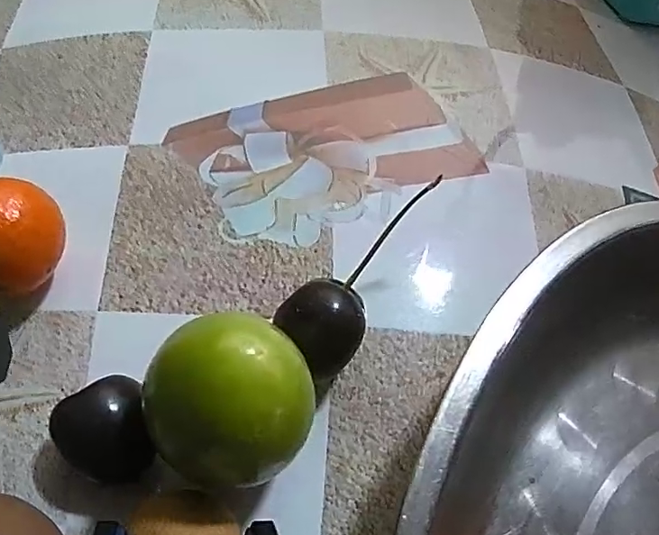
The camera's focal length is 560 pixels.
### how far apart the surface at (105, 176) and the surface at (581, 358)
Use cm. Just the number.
15.7

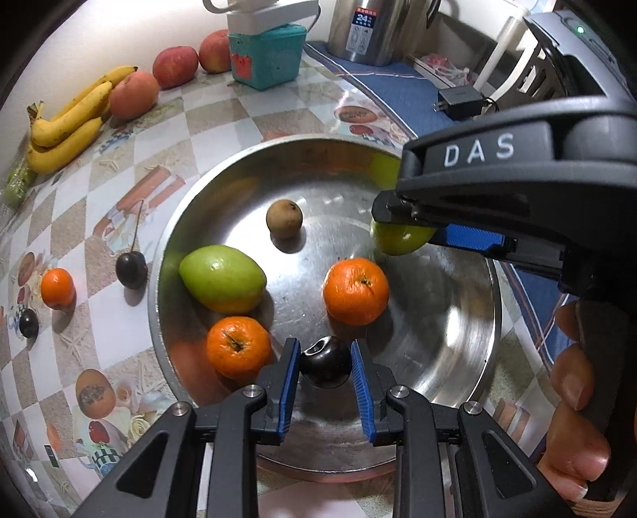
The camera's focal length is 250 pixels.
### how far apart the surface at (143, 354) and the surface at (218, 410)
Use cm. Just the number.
10.7

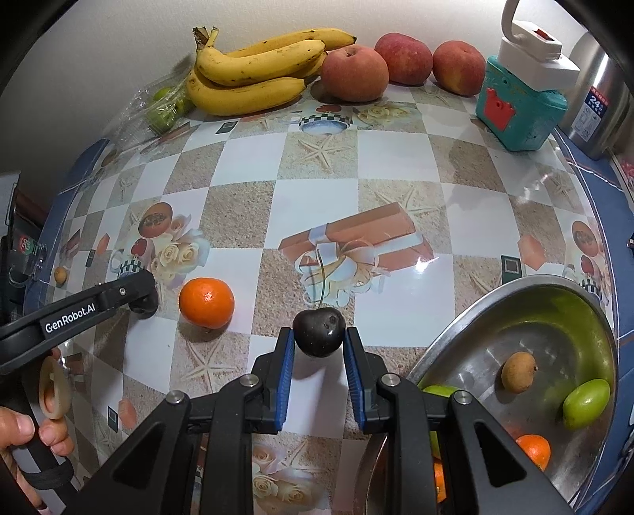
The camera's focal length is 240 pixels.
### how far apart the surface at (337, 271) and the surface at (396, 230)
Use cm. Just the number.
5.0

